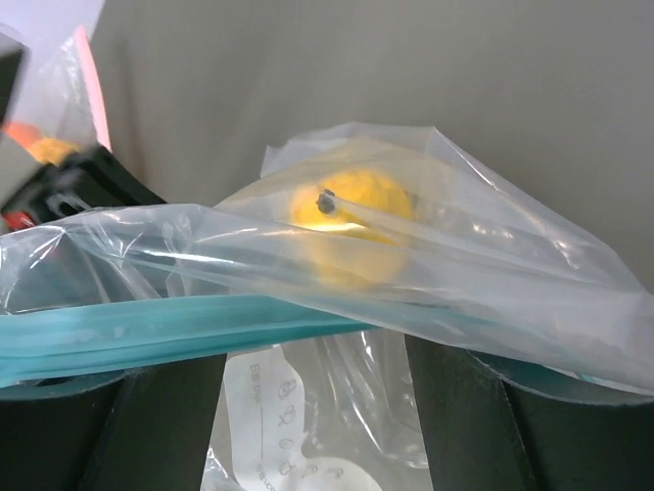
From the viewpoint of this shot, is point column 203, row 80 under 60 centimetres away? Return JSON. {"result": true}
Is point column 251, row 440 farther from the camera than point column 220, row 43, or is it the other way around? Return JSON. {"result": "point column 220, row 43"}
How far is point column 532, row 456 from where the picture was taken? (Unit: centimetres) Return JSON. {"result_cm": 6.0}
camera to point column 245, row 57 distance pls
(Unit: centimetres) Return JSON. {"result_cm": 29.6}
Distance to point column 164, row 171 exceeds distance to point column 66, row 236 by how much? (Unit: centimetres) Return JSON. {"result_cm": 19.1}
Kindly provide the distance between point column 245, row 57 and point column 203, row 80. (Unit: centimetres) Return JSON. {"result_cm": 4.6}
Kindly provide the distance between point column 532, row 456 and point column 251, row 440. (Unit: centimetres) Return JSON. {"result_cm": 23.7}
